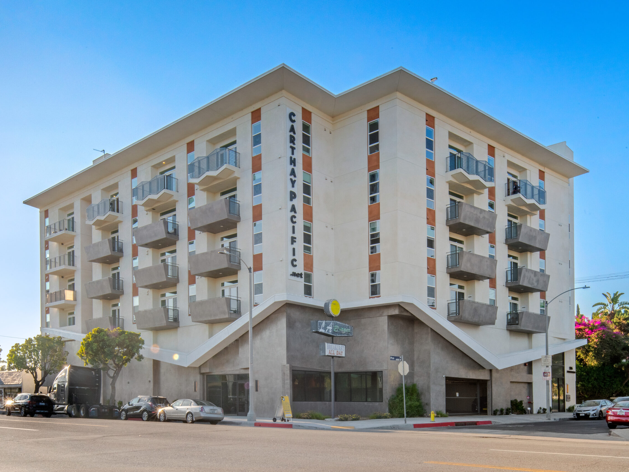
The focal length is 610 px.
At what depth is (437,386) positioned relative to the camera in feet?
129

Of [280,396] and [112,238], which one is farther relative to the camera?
[112,238]

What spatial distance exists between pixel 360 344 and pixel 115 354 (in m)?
16.7

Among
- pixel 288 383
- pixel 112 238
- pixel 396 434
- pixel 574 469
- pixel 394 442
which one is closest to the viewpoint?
pixel 574 469

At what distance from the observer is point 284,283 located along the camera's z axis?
122 feet

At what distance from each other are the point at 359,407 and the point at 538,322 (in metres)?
16.7

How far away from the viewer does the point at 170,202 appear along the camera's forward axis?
4673 cm

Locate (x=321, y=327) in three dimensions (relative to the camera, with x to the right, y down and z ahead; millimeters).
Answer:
(418, 5271, 35623)

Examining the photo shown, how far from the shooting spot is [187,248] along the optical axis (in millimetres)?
44534

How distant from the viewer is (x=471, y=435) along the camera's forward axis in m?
21.5

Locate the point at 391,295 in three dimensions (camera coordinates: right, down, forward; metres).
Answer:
(4.72, 3.65, 37.91)

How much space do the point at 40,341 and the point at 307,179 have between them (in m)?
27.7

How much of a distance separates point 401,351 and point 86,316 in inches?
1185

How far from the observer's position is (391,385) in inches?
1494

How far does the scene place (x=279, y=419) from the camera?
3173 centimetres

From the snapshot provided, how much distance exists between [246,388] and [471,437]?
2105 cm

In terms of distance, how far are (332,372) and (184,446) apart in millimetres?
15702

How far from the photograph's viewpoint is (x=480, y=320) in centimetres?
4170

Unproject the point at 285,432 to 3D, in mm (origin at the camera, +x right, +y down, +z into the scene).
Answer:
(-1066, 7279, 22852)

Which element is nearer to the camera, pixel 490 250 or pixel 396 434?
pixel 396 434

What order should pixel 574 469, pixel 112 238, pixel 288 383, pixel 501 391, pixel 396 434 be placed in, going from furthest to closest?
1. pixel 112 238
2. pixel 501 391
3. pixel 288 383
4. pixel 396 434
5. pixel 574 469

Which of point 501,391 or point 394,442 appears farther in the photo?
point 501,391

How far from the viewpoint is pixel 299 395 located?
37.7m
